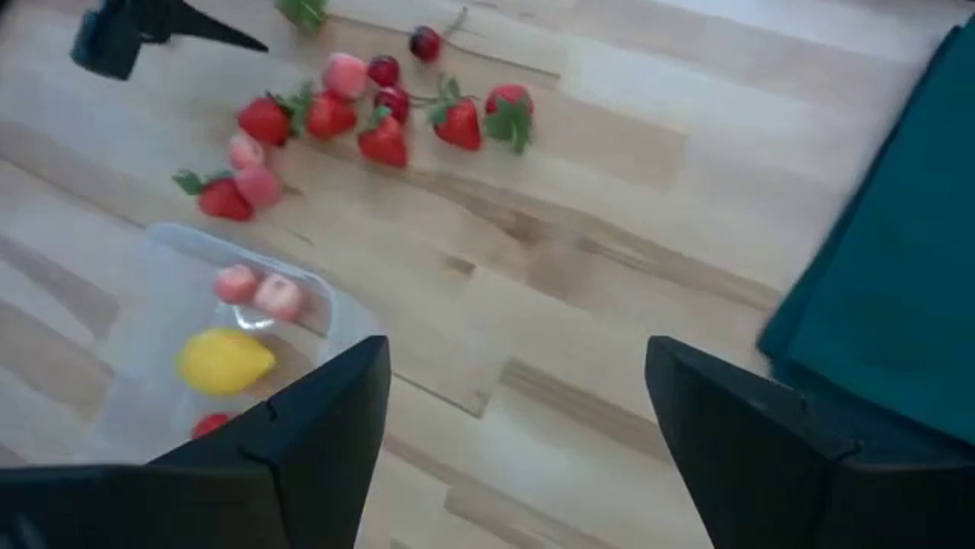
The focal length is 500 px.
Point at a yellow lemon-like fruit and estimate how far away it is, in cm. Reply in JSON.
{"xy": [224, 359], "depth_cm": 31.2}
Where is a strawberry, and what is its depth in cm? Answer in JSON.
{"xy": [381, 139], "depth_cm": 32.8}
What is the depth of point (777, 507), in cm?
7.1
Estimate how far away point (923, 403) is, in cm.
25.3
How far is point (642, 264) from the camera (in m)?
0.307
